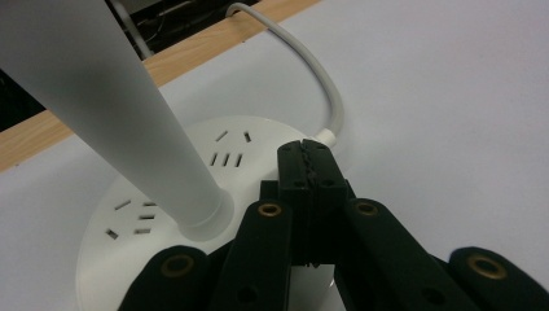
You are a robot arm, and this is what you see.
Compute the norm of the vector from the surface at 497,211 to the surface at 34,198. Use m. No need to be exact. Roughly 0.27 meters in a straight line.
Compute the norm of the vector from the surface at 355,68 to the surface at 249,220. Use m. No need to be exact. Roughly 0.17 meters in a straight line.
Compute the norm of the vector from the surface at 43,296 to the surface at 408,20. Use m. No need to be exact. Roughly 0.30 meters in a straight line.
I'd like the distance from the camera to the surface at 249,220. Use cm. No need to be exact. I'd estimate 7 centimeters.
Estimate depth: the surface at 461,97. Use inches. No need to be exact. The surface at 461,97 sits about 7 inches away.
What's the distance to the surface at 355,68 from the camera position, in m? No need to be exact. About 0.20 meters.
